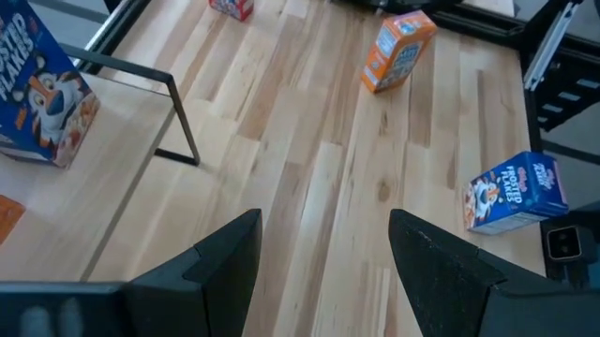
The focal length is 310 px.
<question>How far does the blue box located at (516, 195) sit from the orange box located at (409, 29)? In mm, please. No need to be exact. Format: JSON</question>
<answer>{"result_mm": 262}</answer>
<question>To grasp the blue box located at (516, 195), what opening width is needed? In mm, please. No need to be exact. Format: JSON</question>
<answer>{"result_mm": 84}</answer>
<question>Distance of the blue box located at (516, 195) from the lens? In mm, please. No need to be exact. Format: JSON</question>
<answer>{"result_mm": 365}</answer>
